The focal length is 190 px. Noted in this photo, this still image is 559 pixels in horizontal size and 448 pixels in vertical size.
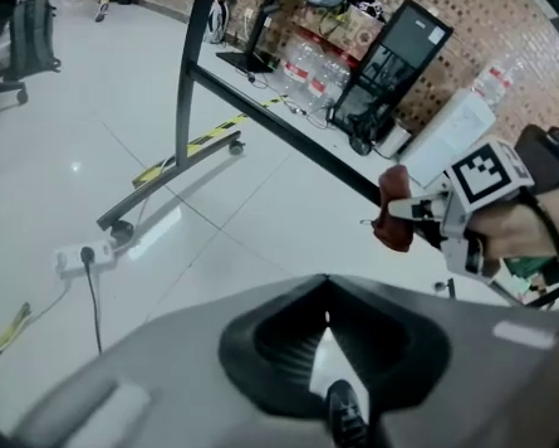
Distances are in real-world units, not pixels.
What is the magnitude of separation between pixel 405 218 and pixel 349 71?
1.223 m

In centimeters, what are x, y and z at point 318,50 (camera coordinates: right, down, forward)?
(20.8, -113.1, 93.4)

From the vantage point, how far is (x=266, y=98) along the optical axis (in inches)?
42.74

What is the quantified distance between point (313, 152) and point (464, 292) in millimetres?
1238

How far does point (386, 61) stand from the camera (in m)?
0.776

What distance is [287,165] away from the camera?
2.716 feet

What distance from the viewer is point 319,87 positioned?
1.031m

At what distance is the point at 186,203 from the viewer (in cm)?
58.2

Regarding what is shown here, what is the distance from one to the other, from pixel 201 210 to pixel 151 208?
0.147 meters

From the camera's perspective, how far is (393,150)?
4.034 feet

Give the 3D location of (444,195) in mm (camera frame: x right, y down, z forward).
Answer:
(193, -26, 176)

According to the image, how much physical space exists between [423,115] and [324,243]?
147.3 centimetres

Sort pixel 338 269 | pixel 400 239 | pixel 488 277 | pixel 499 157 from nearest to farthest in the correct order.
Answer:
pixel 499 157
pixel 488 277
pixel 400 239
pixel 338 269

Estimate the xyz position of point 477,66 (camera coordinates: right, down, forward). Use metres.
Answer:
(1.462, -1.142, 0.637)

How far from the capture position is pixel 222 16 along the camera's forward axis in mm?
1138

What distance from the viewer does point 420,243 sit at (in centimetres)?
88.6

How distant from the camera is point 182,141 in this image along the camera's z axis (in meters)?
0.455

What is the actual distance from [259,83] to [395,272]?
144.2cm

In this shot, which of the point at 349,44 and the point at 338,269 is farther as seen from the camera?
the point at 349,44

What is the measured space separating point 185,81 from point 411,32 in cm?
125.4

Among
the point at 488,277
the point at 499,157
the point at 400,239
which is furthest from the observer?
the point at 400,239

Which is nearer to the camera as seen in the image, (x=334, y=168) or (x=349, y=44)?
(x=334, y=168)

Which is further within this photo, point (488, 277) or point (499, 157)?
point (488, 277)
